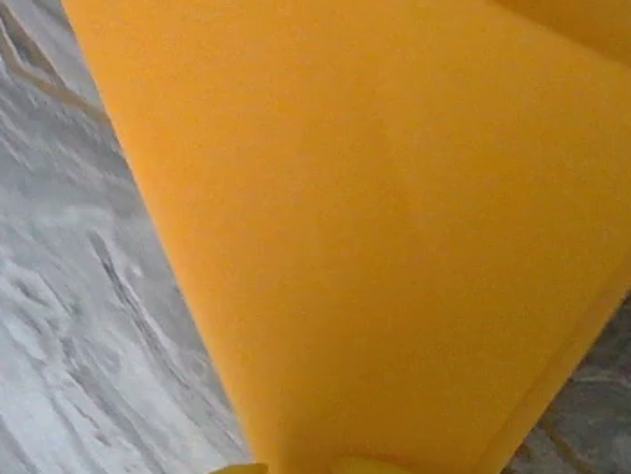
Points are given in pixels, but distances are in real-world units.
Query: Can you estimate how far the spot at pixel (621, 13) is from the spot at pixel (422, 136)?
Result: approx. 2.2 cm
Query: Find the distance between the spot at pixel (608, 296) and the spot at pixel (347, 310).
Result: approx. 2.9 cm
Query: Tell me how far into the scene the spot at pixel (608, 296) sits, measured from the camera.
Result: approx. 7.5 cm
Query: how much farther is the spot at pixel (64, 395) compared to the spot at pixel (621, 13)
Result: approx. 5.1 cm
